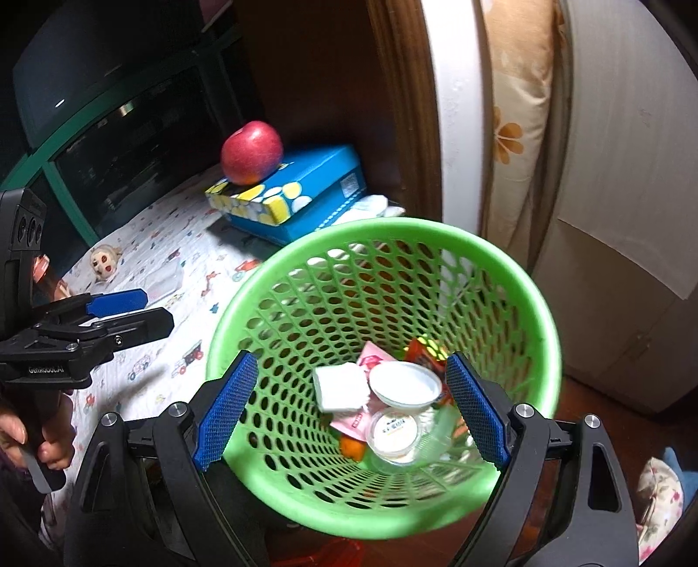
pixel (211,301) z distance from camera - 12.8 in
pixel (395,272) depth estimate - 11.7 in
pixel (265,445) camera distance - 7.4 in
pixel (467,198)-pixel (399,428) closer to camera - pixel (399,428)
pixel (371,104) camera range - 11.0 in
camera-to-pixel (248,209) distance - 12.5 in
